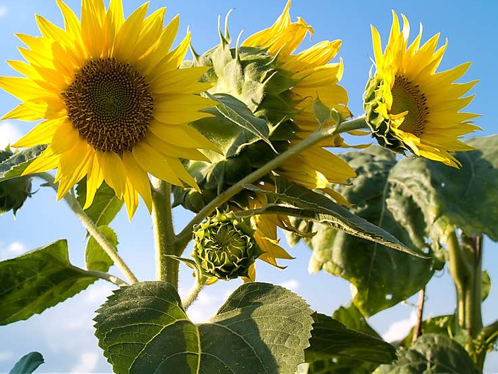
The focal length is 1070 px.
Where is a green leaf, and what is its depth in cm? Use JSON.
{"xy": [211, 343], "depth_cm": 81.4}
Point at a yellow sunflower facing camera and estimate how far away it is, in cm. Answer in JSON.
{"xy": [109, 98], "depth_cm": 90.1}
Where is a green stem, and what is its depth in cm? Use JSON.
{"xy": [263, 172], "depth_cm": 88.4}
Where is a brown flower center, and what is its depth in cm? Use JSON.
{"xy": [110, 104], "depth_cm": 90.1}
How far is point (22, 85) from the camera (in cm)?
86.5
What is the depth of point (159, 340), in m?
0.81
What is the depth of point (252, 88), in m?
0.89
